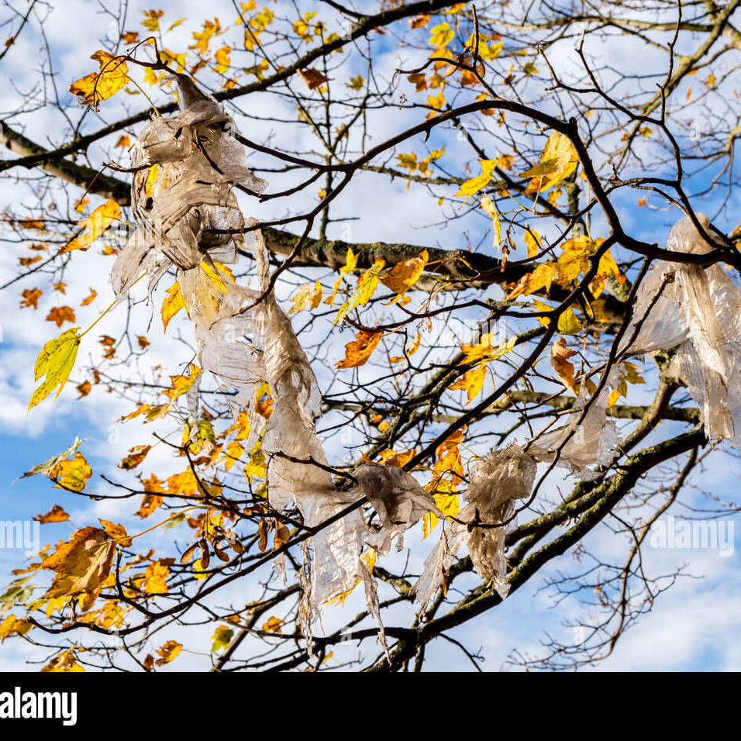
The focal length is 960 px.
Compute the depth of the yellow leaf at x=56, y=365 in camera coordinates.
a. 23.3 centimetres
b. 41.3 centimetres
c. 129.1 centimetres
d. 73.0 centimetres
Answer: c
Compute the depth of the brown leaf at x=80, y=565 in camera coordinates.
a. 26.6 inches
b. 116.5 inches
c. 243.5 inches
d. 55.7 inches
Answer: d
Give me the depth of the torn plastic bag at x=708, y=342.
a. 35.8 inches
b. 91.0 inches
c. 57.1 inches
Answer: c
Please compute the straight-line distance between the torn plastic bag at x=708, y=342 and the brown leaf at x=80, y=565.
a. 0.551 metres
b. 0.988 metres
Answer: b
